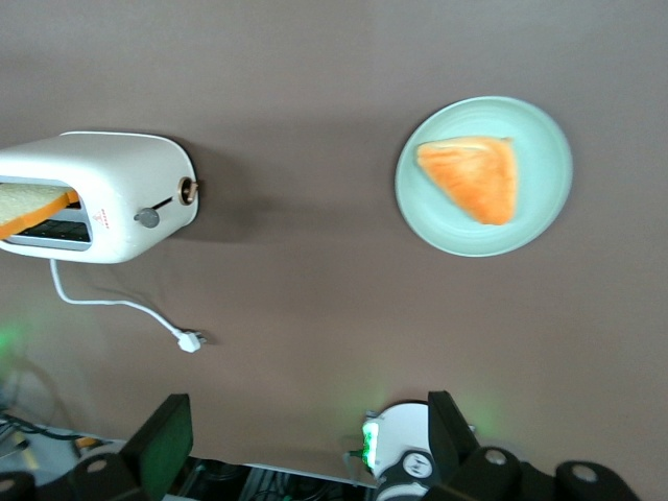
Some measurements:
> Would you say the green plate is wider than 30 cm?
no
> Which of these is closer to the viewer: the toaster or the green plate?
the toaster
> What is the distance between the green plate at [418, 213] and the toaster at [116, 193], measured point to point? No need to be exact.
36 cm
